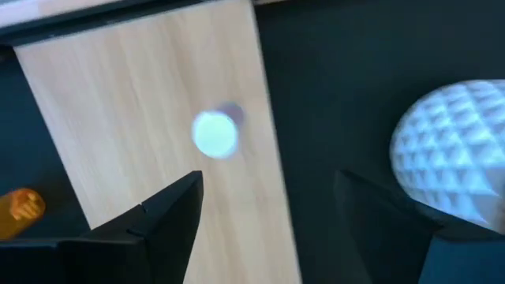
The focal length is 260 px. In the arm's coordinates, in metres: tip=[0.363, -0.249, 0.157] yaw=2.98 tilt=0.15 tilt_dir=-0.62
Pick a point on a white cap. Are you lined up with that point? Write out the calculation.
White cap: pixel (215, 126)
Where the gripper would land: (284, 116)
Error right in the picture ≈ -0.039 m
Error up in the picture ≈ 0.014 m, ignoring height (the point only appears below the landing spot because of the viewpoint)
Picture right, in the arm's axes = (cos(yaw), sin(yaw)) = (cos(2.98), sin(2.98)) = (-0.987, 0.161)
Picture up, in the arm's axes = (-sin(yaw), cos(yaw)) = (-0.161, -0.987)
Move = error right × picture right + error up × picture up = -0.039 × (-0.987, 0.161) + 0.014 × (-0.161, -0.987) = (0.036, -0.020) m
Goal = tip + move = (0.363, -0.249) + (0.036, -0.020) = (0.399, -0.269) m
Length of the move = √(0.036² + (-0.020)²) = 0.041 m
Lined up (within 0.02 m)? 0.041 ≥ 0.02, so no
